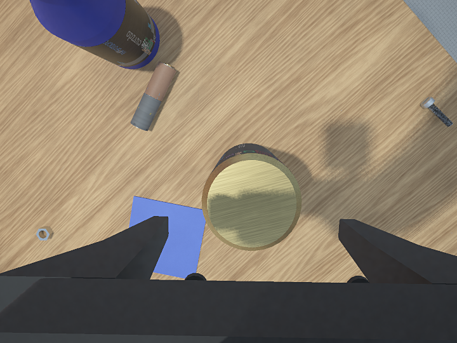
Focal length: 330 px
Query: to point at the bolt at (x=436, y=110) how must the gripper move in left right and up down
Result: 18.4 cm right, 4.8 cm up
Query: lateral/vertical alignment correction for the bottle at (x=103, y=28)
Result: 9.2 cm left, 10.0 cm up
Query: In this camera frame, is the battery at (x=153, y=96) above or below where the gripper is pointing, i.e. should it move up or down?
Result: up
